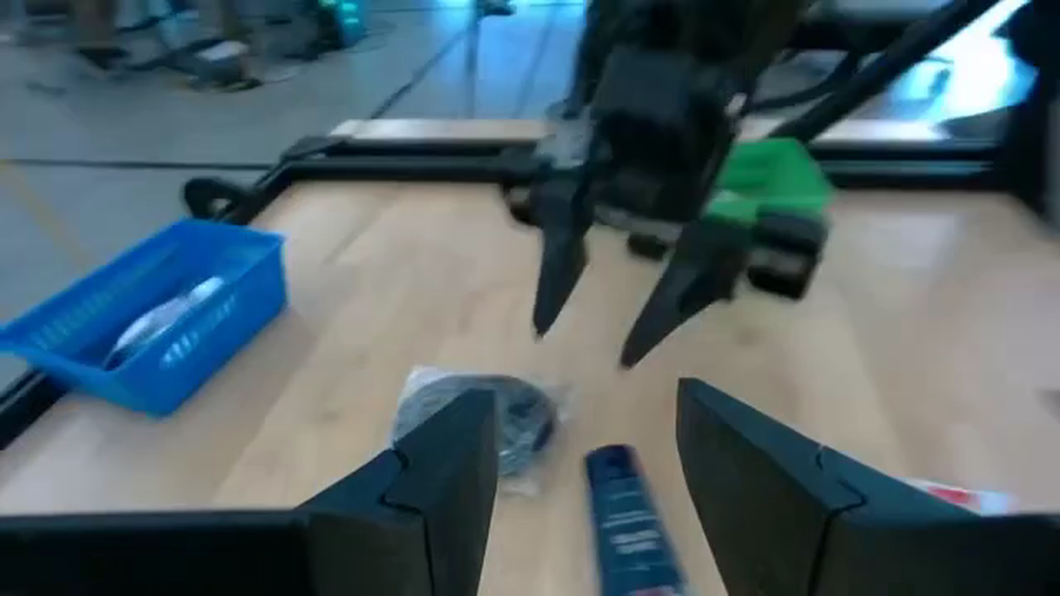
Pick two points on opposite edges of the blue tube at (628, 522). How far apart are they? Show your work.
True span ≈ 3.2 cm
Edge pixels: (593, 527), (661, 518)
Span in pixels = √((661 − 593)² + (527 − 518)²) = 69 px
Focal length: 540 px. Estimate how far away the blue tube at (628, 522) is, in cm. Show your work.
Distance = focal length × true span / span in pixels = 540 × 3.2 / 69 = 25.0 cm
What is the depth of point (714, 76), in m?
0.233
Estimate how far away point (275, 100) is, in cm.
345.0
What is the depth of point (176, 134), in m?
3.110
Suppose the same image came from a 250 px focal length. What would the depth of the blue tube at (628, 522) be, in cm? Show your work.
Distance = focal length × true span / span in pixels = 250 × 3.2 / 69 = 11.6 cm
